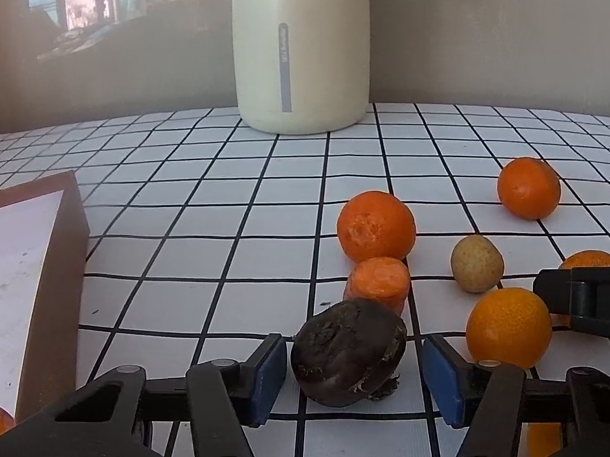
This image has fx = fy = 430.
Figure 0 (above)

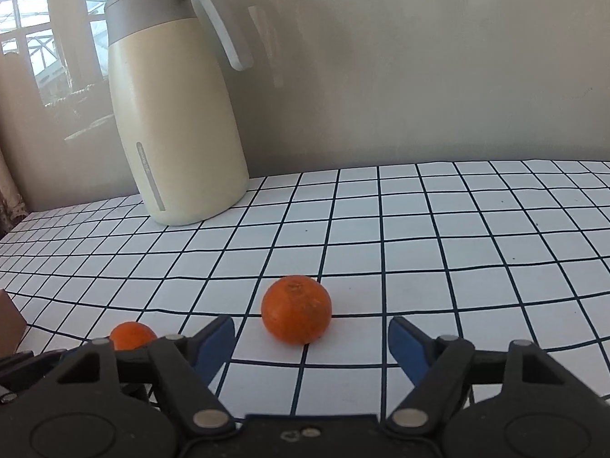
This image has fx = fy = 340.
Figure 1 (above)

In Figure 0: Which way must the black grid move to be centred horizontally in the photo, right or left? Right
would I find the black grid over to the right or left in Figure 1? Right
